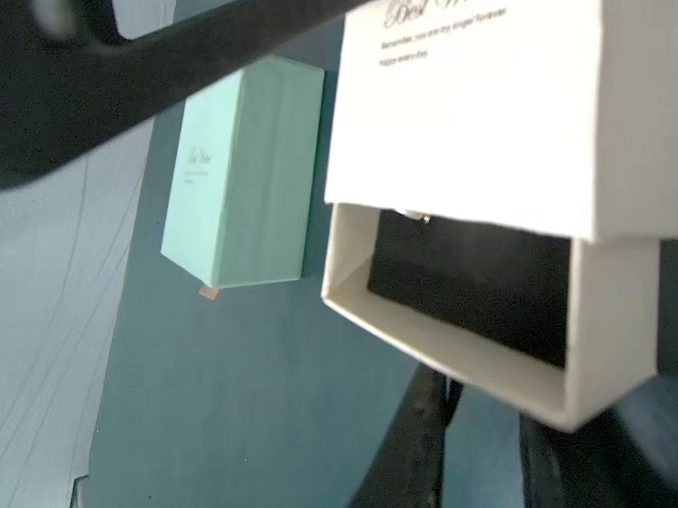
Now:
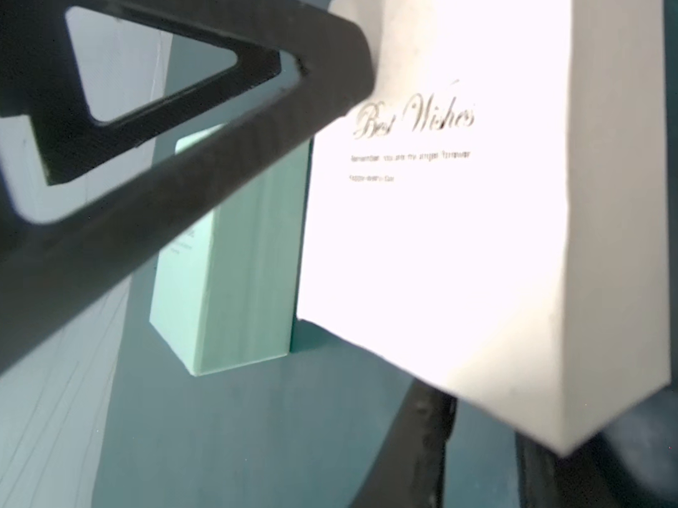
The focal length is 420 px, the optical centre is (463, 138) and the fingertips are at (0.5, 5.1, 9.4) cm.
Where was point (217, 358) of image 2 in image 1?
[233, 275]
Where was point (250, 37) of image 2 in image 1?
out of view
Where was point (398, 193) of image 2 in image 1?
[429, 67]
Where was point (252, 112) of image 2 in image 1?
out of view
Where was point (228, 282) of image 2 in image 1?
[245, 203]
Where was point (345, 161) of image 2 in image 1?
[376, 51]
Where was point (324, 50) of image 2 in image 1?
out of view
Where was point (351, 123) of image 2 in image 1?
[382, 14]
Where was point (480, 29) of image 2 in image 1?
out of view
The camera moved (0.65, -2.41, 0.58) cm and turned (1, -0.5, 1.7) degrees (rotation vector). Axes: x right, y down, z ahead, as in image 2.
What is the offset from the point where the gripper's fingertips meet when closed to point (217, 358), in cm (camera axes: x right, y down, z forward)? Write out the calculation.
In image 1: (233, 275)
Lens distortion: small
With the camera's turn undone = (233, 275) rotated by (-1, 0.5, -1.7) degrees = (241, 289)
Shift in y = 289 − 358 = -69 px
Pixels from centre = 289 − 138 = 151 px
Depth = (focal length × move down − pixels from centre × move ahead) / shift = (420 × (-2.41) − 151 × 0.58) / (-69) = (-1012.2 − 87.58) / (-69) = -1099.78 / (-69) = 15.9 cm
Right of the camera ≈ -9.4 cm
Down from the camera ≈ 7.8 cm
Offset = (right, down, depth) − fingertips = (-9.4, 7.8, 15.9) − (0.5, 5.1, 9.4) = (-9.9, 2.7, 6.5) cm
Between the fingers? no
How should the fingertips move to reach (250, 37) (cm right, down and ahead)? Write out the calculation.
In image 1: out of view, so can't triangulate
Estimated depth ≈ 7.8 cm
Right of the camera = (x − centre x) × depth / focal length = (250 − 463) × 7.8 / 420 = -4.0 cm
Down from the camera = (y − centre y) × depth / focal length = (37 − 138) × 7.8 / 420 = -1.9 cm
Offset = (right, down, depth) − fingertips = (-4.0, -1.9, 7.8) − (0.5, 5.1, 9.4) = (-4.5, -7.0, -1.6) cm
Between the fingers? no
